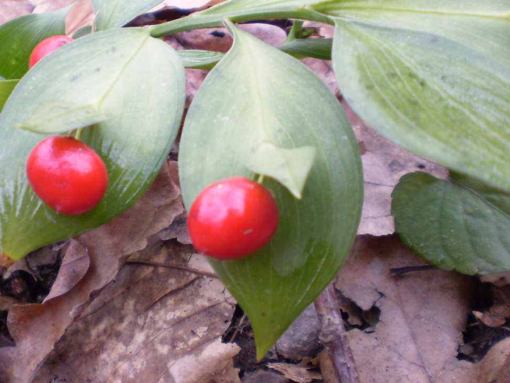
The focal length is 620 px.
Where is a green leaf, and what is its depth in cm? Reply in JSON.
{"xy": [287, 124], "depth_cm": 9.5}
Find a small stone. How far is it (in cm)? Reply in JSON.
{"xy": [300, 337], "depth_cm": 12.4}
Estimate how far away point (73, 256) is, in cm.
13.8
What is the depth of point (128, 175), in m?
0.101
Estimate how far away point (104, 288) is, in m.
0.136
